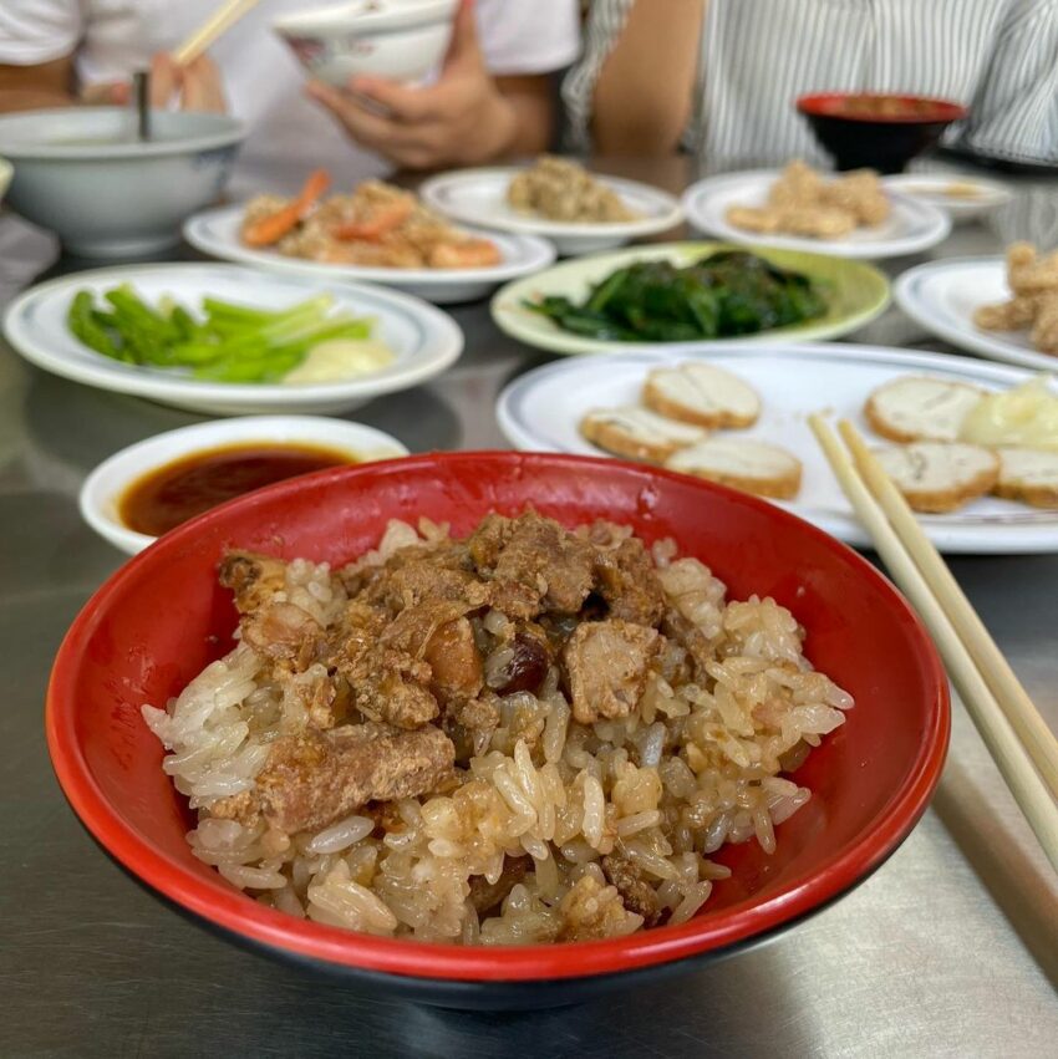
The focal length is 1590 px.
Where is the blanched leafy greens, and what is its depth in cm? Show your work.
Pixel: (208, 334)
Edge pixels: (69, 326), (367, 336)
Size in pixels = √((367 − 69)² + (336 − 326)²) = 298 px
Actual size ≈ 10.8 cm
Distance from the camera = focal length × actual size ÷ size in pixels = 1590 × 10.8 ÷ 298 = 57.6 cm
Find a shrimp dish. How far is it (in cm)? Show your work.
Pixel: (362, 229)
Edge pixels: (245, 214), (497, 247)
Size in pixels = √((497 − 245)² + (247 − 214)²) = 254 px
Actual size ≈ 10.8 cm
Distance from the camera = focal length × actual size ÷ size in pixels = 1590 × 10.8 ÷ 254 = 67.6 cm
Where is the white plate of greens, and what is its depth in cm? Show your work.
Pixel: (671, 303)
Edge pixels: (492, 310), (888, 288)
Size in pixels = √((888 − 492)² + (310 − 288)²) = 397 px
Actual size ≈ 15.6 cm
Distance from the camera = focal length × actual size ÷ size in pixels = 1590 × 15.6 ÷ 397 = 62.5 cm
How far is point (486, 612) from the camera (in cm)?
37.7
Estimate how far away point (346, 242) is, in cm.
67.2
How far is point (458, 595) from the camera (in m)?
0.374
